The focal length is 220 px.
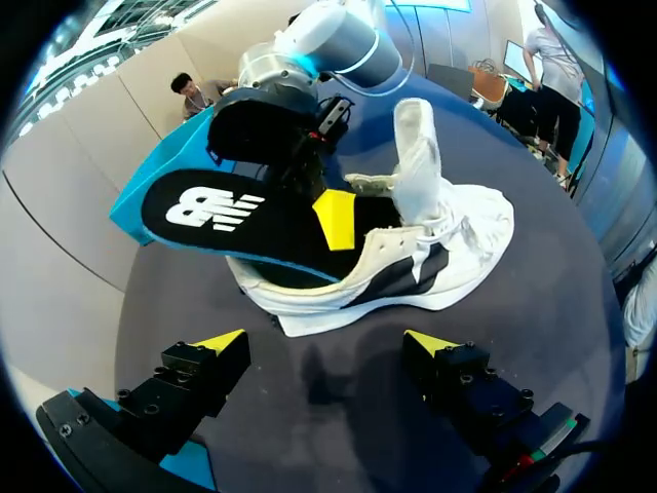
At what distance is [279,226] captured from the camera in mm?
131

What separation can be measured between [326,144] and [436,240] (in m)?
0.117

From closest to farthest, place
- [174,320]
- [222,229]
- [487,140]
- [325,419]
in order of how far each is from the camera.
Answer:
[222,229] < [325,419] < [174,320] < [487,140]

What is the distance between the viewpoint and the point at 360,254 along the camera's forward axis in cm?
15.6

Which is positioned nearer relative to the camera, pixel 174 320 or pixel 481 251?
pixel 481 251

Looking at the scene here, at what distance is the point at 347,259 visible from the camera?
150mm

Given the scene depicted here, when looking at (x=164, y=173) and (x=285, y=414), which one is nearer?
(x=285, y=414)

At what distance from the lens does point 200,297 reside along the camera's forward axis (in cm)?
28.2

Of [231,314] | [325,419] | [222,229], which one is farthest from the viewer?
[231,314]

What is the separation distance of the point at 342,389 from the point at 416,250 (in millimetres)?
145

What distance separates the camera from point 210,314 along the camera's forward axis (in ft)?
0.855

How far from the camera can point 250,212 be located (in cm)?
12.6

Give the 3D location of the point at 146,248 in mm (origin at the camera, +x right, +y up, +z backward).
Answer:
(-467, 9, -420)

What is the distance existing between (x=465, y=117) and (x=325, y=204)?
1.552 ft

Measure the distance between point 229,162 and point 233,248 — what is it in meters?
0.420

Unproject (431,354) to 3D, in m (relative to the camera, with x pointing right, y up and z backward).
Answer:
(0.044, -0.043, -0.075)

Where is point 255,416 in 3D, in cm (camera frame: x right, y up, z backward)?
(-7.8, -17.9, -17.7)

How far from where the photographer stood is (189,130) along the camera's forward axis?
0.520 meters

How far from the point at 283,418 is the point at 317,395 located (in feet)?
0.153

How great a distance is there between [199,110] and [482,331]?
240.4cm

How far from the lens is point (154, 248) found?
40.1 centimetres

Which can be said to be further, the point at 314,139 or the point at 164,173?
the point at 164,173

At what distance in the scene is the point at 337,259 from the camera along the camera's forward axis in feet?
0.477
